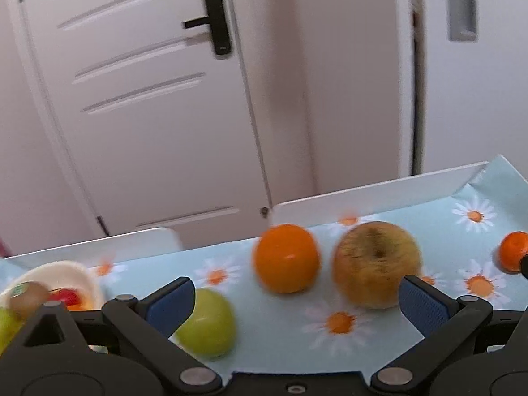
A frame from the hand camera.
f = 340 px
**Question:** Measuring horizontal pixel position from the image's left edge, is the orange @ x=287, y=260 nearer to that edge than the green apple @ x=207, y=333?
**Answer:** no

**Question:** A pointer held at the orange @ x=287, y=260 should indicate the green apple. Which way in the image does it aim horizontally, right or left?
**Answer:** left

